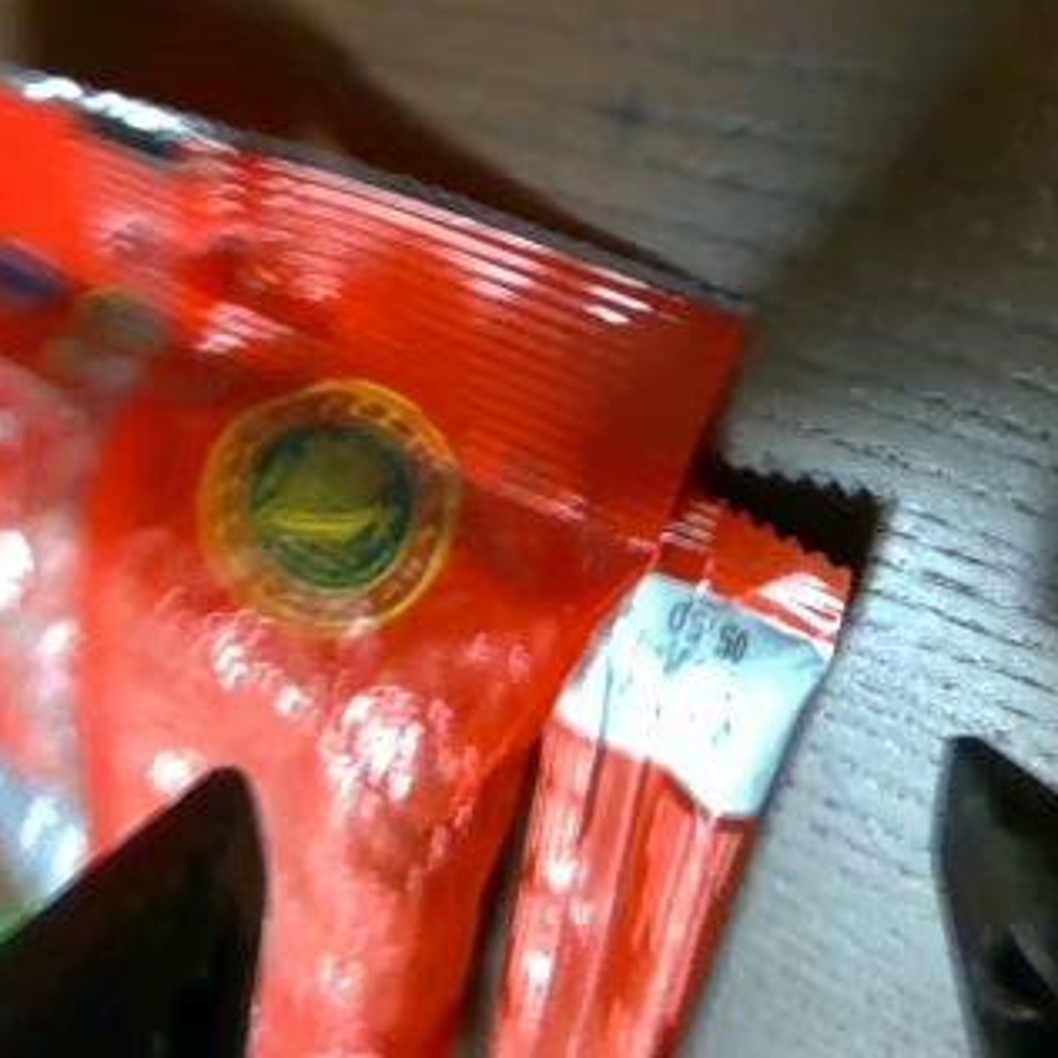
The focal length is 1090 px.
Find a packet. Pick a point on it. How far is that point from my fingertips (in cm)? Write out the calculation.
Where the fingertips would meet: at (570, 850), depth ≈ 9.5 cm
Packet: at (698, 677), depth ≈ 12.1 cm
Ahead = object depth - fingertip depth = 12.1 - 9.5 = 2.6 cm
Right of the fingertips ≈ 1.4 cm
Down from the fingertips ≈ -1.0 cm
Straight-line distance = √(ahead² + right² + down²) = √(2.6² + 1.4² + (-1.0)²) = 3.1 cm
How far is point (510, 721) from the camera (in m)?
0.123
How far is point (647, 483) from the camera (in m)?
0.118
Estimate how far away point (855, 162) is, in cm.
9.9
